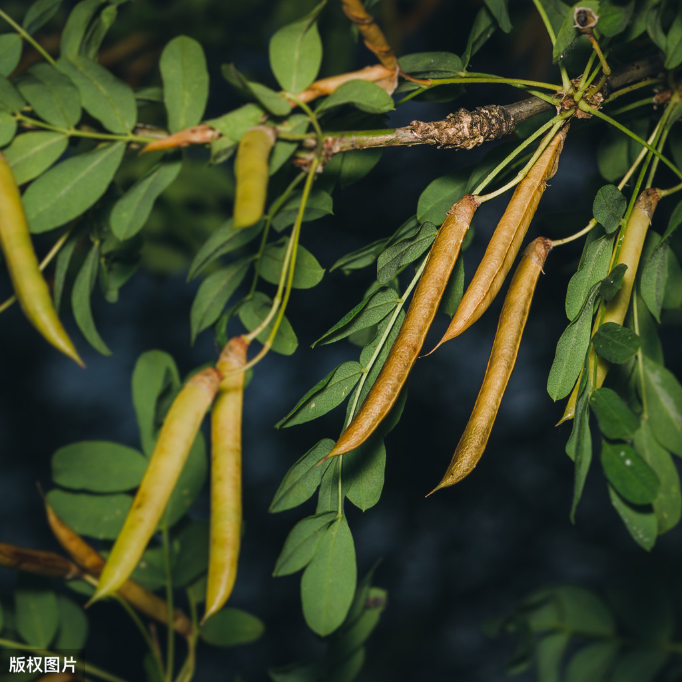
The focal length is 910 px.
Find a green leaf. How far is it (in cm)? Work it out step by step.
Position in the image: (579, 447)
Edge pixels: (573, 521), (585, 387)
Apparent size = √((585 - 573)² + (521 - 387)²) = 135 px
Real size ≈ 2.1 cm
Distance from the camera = focal length × real size / apparent size = 910 × 2.1 / 135 = 14.2 cm
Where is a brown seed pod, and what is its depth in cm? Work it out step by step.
Position in the image: (411, 328)
Edge pixels: (340, 454), (473, 196)
Apparent size = √((473 - 340)² + (454 - 196)²) = 290 px
Real size ≈ 4.4 cm
Distance from the camera = focal length × real size / apparent size = 910 × 4.4 / 290 = 13.8 cm
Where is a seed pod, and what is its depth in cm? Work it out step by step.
Position in the image: (226, 477)
Edge pixels: (218, 610), (234, 338)
Apparent size = √((234 - 218)² + (610 - 338)²) = 272 px
Real size ≈ 4.3 cm
Distance from the camera = focal length × real size / apparent size = 910 × 4.3 / 272 = 14.4 cm
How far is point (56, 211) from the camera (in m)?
0.157
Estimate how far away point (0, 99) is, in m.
0.155
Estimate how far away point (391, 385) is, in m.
0.136
